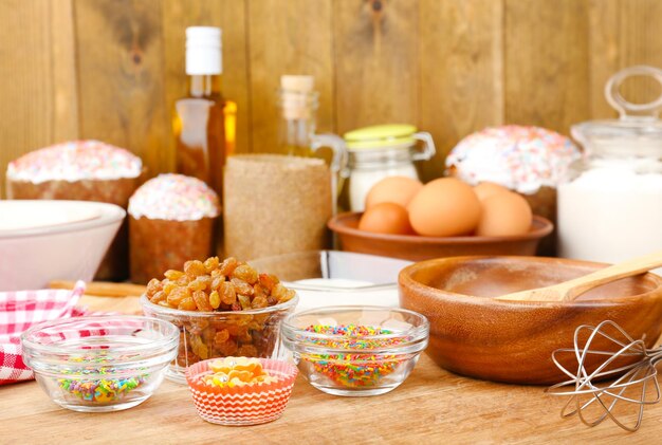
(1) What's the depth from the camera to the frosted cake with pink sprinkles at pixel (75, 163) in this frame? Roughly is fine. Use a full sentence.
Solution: The frosted cake with pink sprinkles at pixel (75, 163) has a depth from the camera of 52 inches.
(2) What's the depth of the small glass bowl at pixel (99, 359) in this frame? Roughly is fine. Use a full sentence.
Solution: The small glass bowl at pixel (99, 359) has a depth from the camera of 37 inches.
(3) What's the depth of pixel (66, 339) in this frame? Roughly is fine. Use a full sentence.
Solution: Pixel (66, 339) has a depth from the camera of 39 inches.
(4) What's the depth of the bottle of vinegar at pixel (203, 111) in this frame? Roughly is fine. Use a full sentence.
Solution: The bottle of vinegar at pixel (203, 111) has a depth from the camera of 54 inches.
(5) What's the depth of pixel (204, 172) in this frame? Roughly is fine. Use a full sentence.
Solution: Pixel (204, 172) has a depth from the camera of 54 inches.
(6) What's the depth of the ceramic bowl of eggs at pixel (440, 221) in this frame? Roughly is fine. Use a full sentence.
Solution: The ceramic bowl of eggs at pixel (440, 221) has a depth from the camera of 48 inches.
